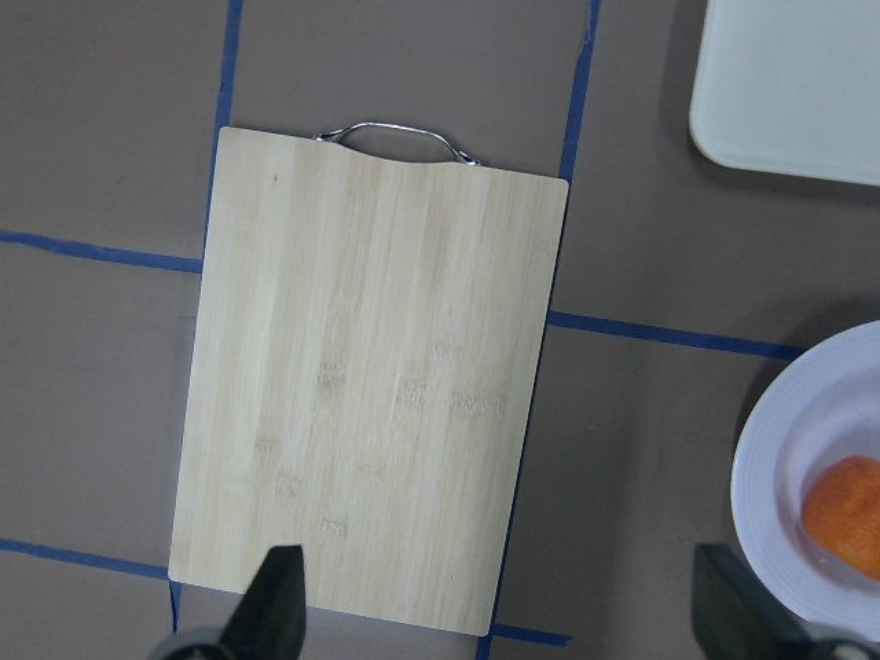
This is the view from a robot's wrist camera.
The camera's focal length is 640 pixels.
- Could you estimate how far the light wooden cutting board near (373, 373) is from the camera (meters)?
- Estimated at 0.455 meters.
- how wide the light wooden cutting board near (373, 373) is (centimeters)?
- My estimate is 24.5 centimeters.
